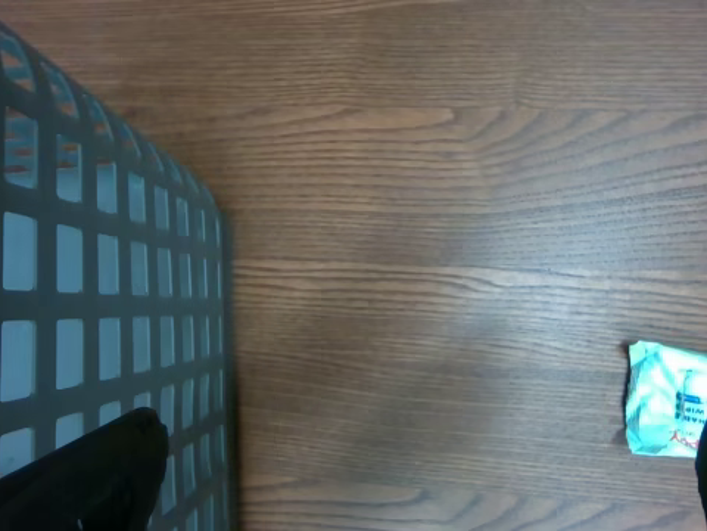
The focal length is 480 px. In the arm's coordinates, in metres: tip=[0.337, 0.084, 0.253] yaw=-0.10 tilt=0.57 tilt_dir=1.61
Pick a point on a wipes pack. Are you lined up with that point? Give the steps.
Wipes pack: pixel (685, 381)
Going straight down, the gripper lands at: (447, 352)
Offset right in the image ≈ 0.157 m
Offset up in the image ≈ -0.016 m
Image right, in the arm's axes = (cos(yaw), sin(yaw)) = (cos(-0.10), sin(-0.10)) = (0.995, -0.100)
Image up, in the arm's axes = (-sin(yaw), cos(yaw)) = (0.100, 0.995)
Move = offset right × image right + offset up × image up = 0.157 × (0.995, -0.100) + (-0.016) × (0.100, 0.995) = (0.155, -0.032) m
New position = tip + move = (0.337, 0.084) + (0.155, -0.032) = (0.492, 0.052) m
Distance to move = √(0.155² + (-0.032)²) = 0.158 m
Lined up (within 0.02 m)? 0.158 ≥ 0.02, so no
